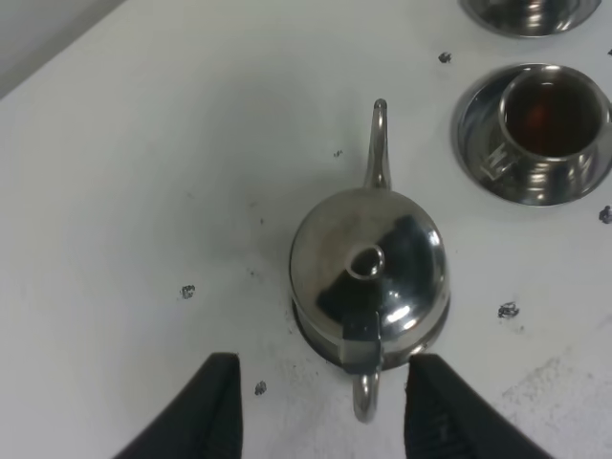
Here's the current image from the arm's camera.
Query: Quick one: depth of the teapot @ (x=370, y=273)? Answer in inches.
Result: about 10.3 in
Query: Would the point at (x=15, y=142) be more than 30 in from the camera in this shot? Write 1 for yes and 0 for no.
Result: 0
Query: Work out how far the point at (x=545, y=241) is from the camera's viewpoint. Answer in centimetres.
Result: about 34.8 cm
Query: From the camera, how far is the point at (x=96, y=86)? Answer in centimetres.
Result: about 41.7 cm
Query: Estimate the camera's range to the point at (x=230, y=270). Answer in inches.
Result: about 14.6 in
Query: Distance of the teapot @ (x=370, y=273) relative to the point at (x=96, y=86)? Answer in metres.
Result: about 0.268 m
